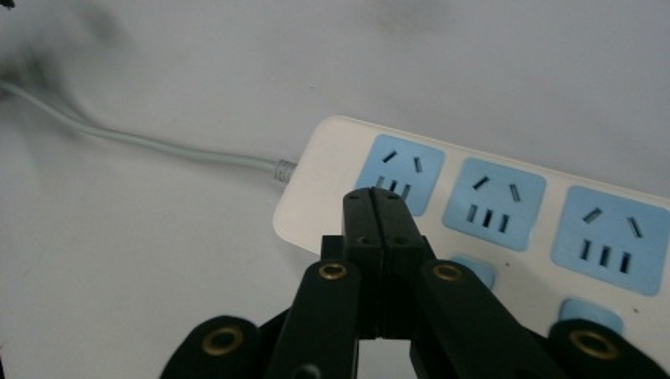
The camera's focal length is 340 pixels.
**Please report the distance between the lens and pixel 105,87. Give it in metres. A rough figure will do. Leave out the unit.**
0.29

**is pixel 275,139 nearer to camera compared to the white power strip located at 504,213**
No

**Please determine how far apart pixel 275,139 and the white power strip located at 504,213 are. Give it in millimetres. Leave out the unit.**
139

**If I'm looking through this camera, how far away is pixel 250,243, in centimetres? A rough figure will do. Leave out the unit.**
20

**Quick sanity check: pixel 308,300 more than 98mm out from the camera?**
No

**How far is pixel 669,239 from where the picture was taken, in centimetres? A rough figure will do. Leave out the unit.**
12

